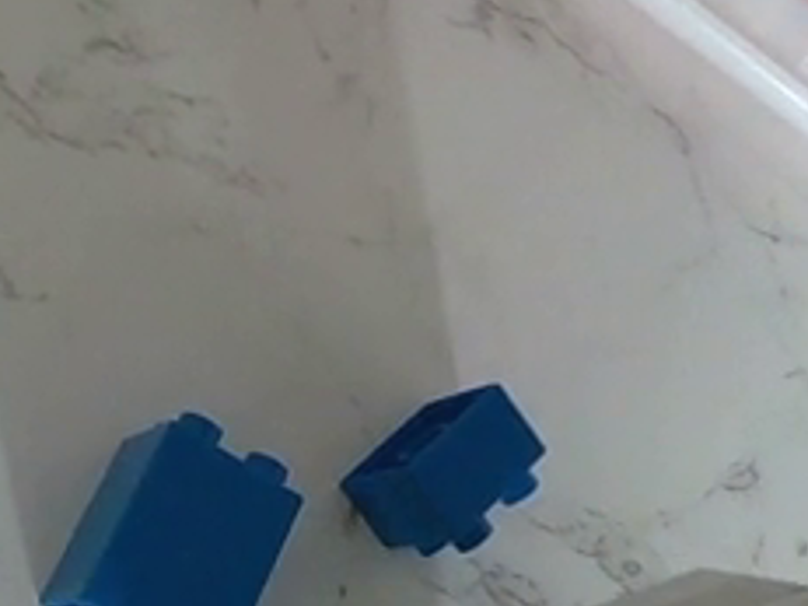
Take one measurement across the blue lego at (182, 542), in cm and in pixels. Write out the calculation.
Actual size ≈ 3.7 cm
Opposite edges: (95, 497), (263, 585)
Apparent size = √((263 − 95)² + (585 − 497)²) = 190 px
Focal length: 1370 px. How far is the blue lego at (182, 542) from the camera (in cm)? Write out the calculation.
Distance from the camera = focal length × actual size ÷ apparent size = 1370 × 3.7 ÷ 190 = 26.7 cm
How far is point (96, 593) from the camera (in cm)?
25.0
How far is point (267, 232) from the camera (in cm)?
31.8
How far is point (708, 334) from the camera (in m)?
0.370
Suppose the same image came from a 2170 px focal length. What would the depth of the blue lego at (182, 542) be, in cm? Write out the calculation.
Distance from the camera = focal length × actual size ÷ apparent size = 2170 × 3.7 ÷ 190 = 42.3 cm
